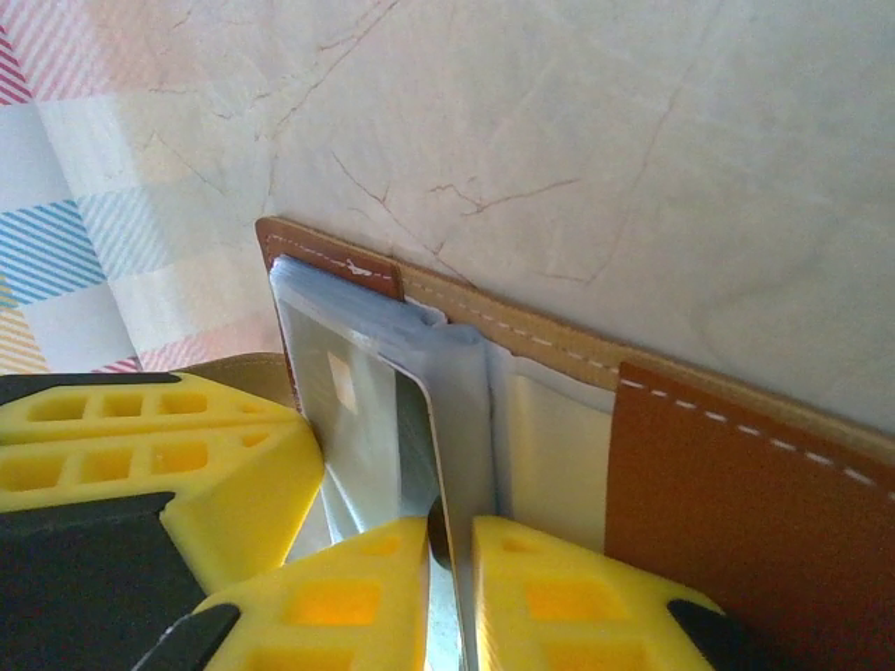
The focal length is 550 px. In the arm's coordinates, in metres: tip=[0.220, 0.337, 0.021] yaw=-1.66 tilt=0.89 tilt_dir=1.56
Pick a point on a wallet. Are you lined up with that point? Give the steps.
Wallet: pixel (725, 488)
Where the gripper would land if lowered straight down: (449, 544)
Error right in the picture ~ 0.034 m
Error up in the picture ~ 0.034 m
Picture right, in the arm's axes = (cos(yaw), sin(yaw)) = (cos(-1.66), sin(-1.66)) = (-0.089, -0.996)
Picture up, in the arm's axes = (-sin(yaw), cos(yaw)) = (0.996, -0.089)
Move = error right * picture right + error up * picture up = 0.034 * (-0.089, -0.996) + 0.034 * (0.996, -0.089) = (0.031, -0.037) m
Target = tip + move = (0.220, 0.337) + (0.031, -0.037) = (0.251, 0.300) m
Distance to move = sqrt(0.031**2 + (-0.037)**2) = 0.048 m
Lined up (within 0.02 m)? 0.048 >= 0.02, so no
